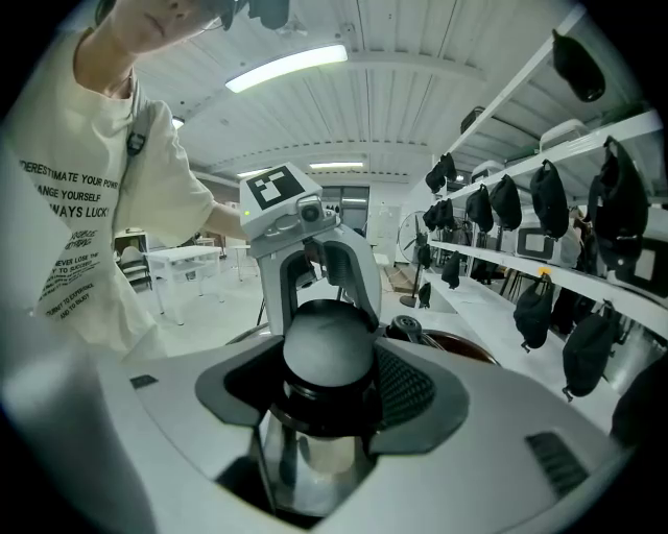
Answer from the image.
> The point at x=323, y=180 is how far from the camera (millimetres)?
4698 mm.
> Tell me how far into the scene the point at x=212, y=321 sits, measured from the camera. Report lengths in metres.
1.545 m.
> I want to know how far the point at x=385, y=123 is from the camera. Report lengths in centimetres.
200.6 cm.
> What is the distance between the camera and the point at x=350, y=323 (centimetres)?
10.4 cm.
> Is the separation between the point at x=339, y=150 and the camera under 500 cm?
Yes.
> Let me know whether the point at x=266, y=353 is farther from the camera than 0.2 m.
No.
